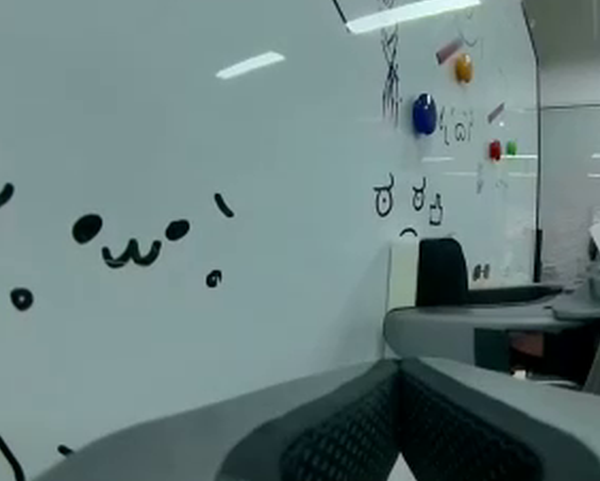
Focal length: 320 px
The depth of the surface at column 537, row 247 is 0.828 metres.
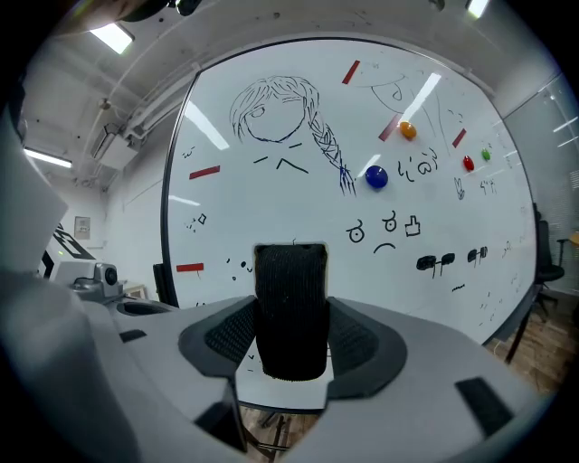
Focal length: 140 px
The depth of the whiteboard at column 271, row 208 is 0.168 metres.
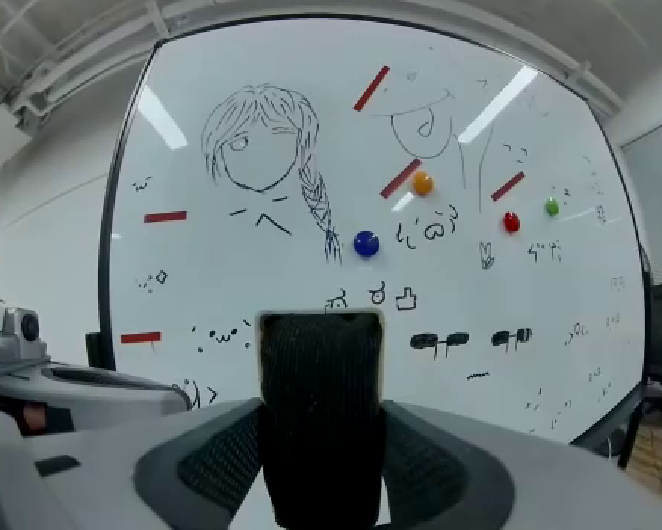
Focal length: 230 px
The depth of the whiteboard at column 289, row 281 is 0.246 metres.
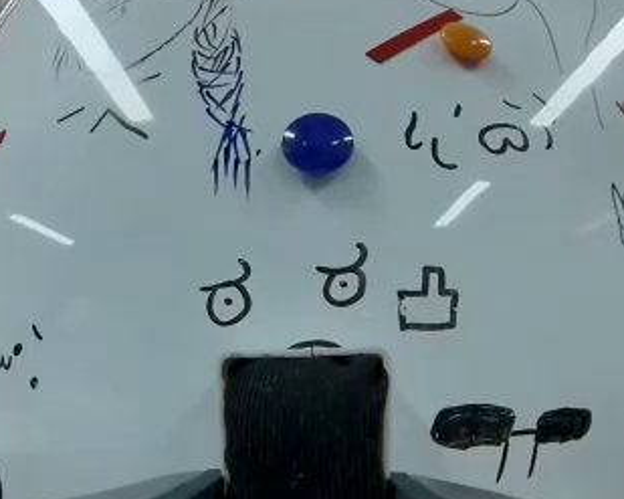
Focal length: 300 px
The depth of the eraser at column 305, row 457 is 0.069 metres.
